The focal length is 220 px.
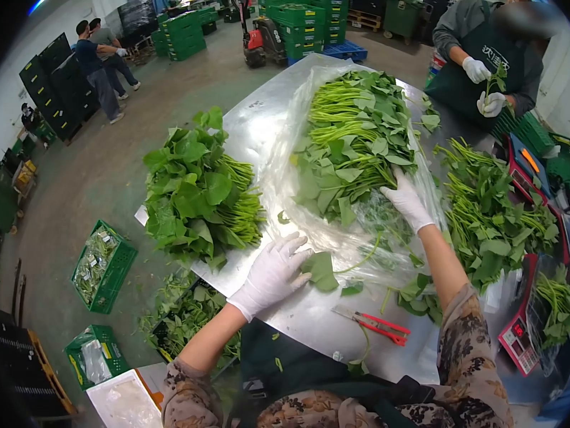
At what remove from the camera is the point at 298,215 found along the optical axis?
1.613 feet

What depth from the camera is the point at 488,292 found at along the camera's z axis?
36.0 cm

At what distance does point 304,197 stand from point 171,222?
0.290 m

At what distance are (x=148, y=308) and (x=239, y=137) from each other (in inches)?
46.43

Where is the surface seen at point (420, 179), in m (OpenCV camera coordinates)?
(0.373, -0.096, 0.517)

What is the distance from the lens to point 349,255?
45.4 centimetres

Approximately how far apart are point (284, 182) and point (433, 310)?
48.1 cm

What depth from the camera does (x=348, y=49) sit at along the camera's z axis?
1874 mm

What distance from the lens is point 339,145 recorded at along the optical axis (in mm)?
441

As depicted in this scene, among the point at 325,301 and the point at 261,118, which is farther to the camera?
the point at 261,118

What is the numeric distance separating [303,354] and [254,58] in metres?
2.568

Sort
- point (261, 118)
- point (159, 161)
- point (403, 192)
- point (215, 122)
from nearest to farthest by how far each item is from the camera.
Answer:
point (159, 161) → point (403, 192) → point (215, 122) → point (261, 118)

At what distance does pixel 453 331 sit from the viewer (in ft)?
0.728

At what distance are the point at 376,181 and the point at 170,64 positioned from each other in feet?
11.134

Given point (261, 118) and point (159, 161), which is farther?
point (261, 118)

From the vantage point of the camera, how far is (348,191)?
481 mm

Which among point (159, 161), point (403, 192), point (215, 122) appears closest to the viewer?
point (159, 161)

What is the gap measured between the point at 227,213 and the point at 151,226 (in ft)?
0.538

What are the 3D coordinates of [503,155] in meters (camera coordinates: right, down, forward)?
(1.031, -0.285, 0.609)

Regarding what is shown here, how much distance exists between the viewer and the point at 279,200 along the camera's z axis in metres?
0.517

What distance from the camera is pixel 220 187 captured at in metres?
0.404

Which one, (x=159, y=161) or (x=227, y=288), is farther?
(x=227, y=288)

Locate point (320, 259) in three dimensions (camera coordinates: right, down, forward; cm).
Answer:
(7.2, 9.4, 44.1)
